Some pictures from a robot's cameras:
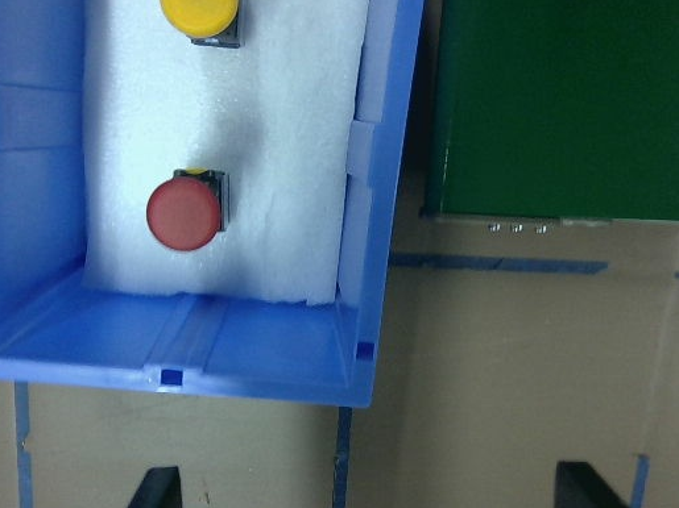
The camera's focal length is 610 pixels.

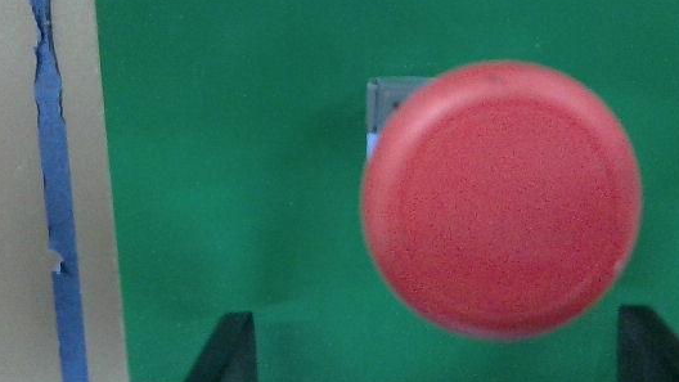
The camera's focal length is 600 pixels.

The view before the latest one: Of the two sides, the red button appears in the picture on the left.
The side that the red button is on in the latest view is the right.
